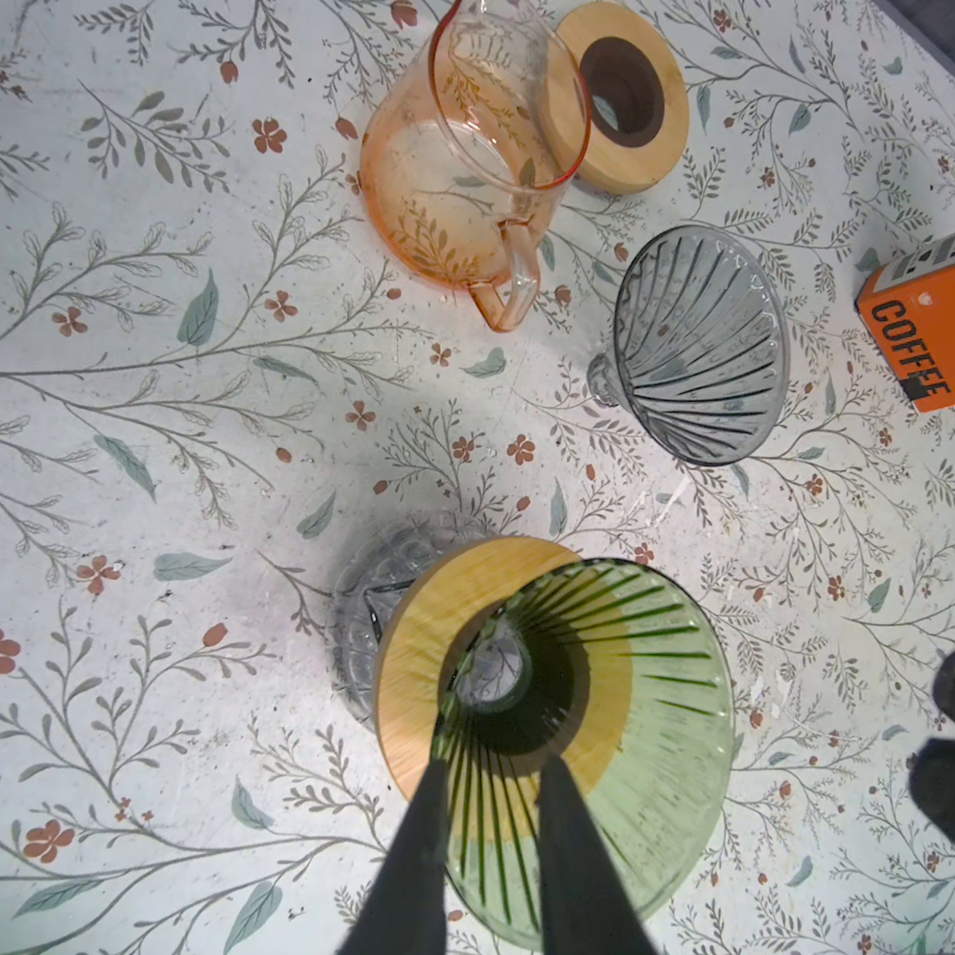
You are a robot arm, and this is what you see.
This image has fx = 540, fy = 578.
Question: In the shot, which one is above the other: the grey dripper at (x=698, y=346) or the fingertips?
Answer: The grey dripper at (x=698, y=346).

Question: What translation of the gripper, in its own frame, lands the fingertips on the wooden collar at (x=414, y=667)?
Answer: Left 0.024 m, then down 0.045 m, then forward 0.074 m.

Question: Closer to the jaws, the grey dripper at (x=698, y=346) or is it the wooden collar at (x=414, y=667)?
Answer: The wooden collar.

